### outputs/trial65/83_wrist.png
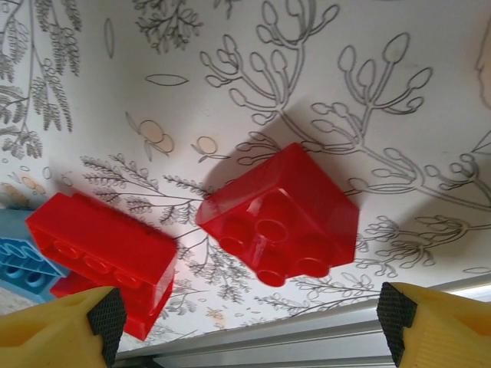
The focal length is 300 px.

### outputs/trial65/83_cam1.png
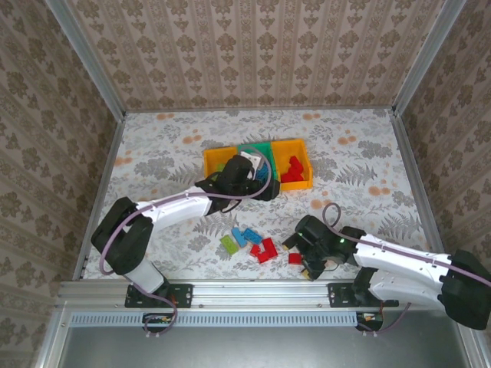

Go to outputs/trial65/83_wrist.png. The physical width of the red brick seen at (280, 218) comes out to 38 millimeters.
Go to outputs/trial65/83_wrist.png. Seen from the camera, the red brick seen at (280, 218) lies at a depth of 74 millimeters.
